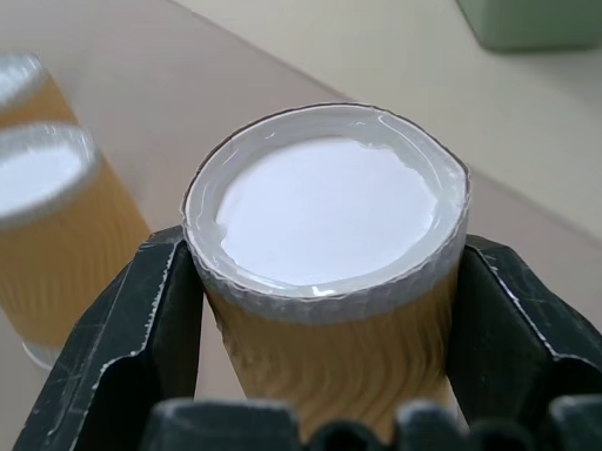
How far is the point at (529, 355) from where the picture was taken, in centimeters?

That's 6 centimetres.

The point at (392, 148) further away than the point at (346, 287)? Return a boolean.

True

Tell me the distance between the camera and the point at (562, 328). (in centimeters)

About 6 centimetres from the camera.

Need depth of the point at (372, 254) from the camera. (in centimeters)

Around 7 centimetres.

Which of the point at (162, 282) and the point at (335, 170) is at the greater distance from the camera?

I'd go with the point at (335, 170).

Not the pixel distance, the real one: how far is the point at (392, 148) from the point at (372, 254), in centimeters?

Estimated: 3 centimetres.

